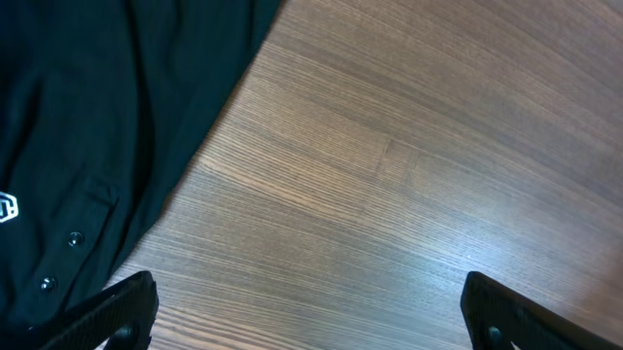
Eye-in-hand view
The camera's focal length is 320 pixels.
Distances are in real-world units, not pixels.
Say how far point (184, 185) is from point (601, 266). 51.1 cm.
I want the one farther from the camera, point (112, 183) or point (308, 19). Point (308, 19).
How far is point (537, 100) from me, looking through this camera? 37.5 cm.
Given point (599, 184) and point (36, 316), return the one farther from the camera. Point (599, 184).
